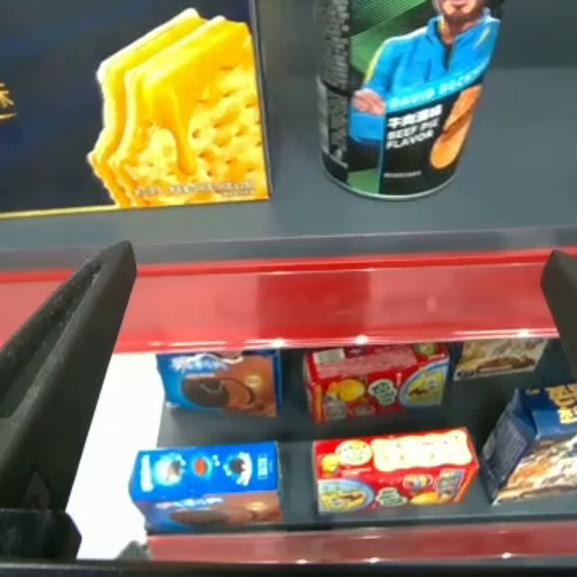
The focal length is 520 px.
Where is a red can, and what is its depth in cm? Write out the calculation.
Location: (383, 472)
Endpoints: (317, 478), (476, 463)
Apparent span = √((476 - 317)² + (478 - 463)²) = 160 px
Actual span ≈ 15.9 cm
Distance = focal length × actual span / apparent span = 520 × 15.9 / 160 = 51.7 cm
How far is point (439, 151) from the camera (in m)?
0.244
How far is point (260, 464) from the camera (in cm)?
52.4
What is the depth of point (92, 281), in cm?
11.0
